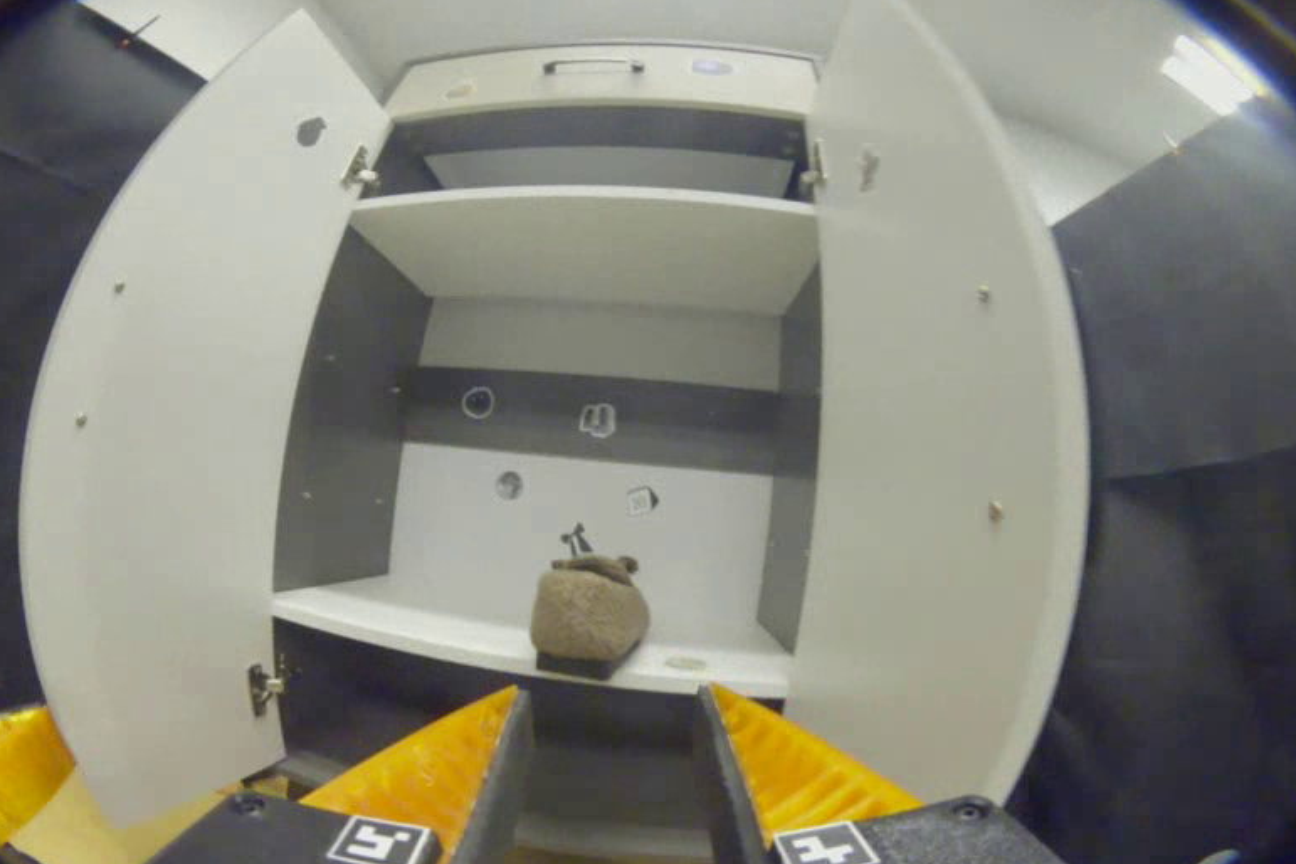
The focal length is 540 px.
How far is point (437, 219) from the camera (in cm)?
47.5
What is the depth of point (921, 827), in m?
0.06
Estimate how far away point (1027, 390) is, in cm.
14.6
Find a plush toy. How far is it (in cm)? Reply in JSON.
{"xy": [592, 611], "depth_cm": 33.9}
